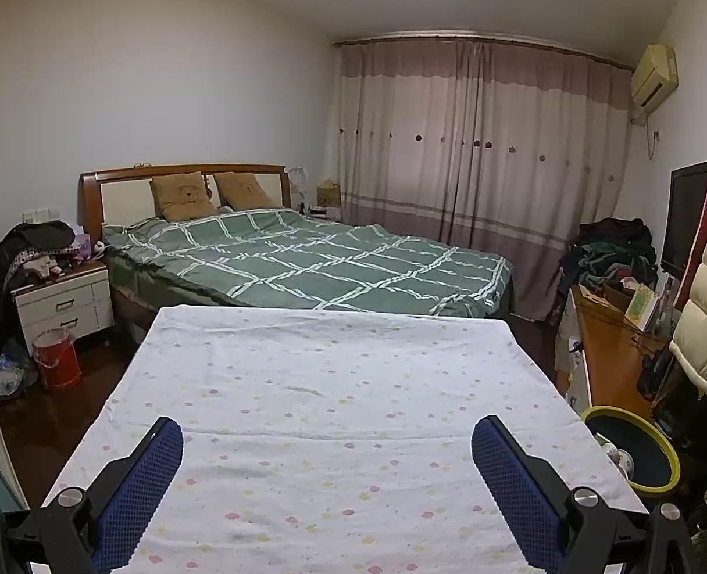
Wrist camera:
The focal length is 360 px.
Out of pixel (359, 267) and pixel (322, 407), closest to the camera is pixel (322, 407).
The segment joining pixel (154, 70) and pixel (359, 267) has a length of seven feet.
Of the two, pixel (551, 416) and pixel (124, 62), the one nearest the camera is pixel (551, 416).
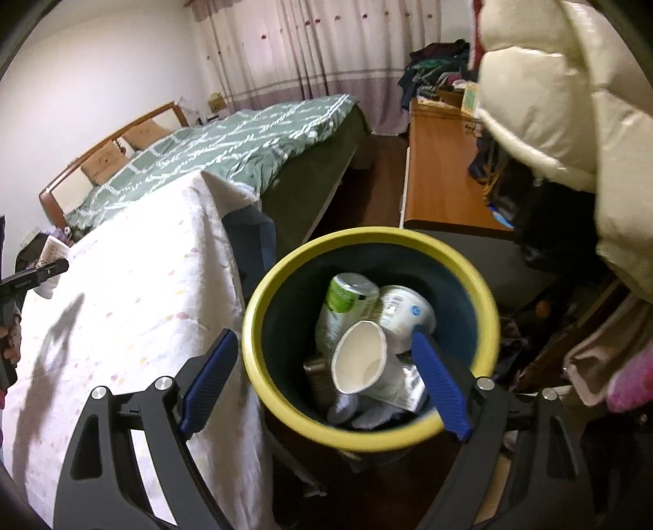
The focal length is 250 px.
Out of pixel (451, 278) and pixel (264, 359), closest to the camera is pixel (264, 359).
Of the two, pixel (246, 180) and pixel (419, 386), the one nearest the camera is pixel (419, 386).
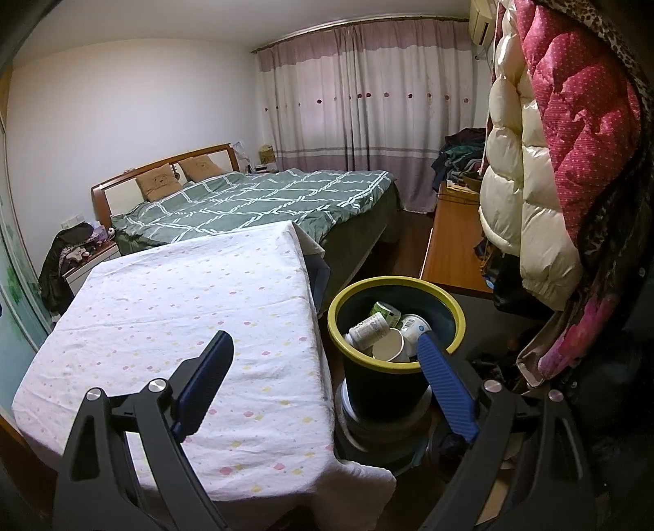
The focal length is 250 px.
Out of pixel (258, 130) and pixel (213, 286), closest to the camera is pixel (213, 286).
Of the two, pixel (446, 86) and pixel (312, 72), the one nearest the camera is pixel (446, 86).
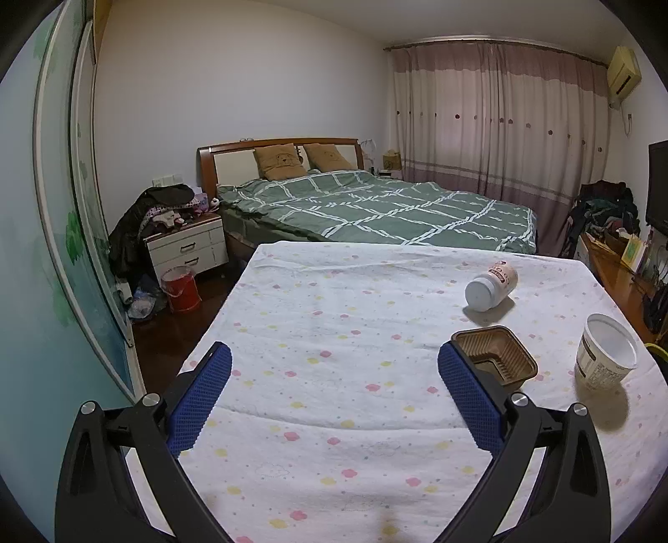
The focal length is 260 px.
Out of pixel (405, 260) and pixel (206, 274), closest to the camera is pixel (405, 260).
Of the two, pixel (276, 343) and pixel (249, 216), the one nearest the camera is pixel (276, 343).
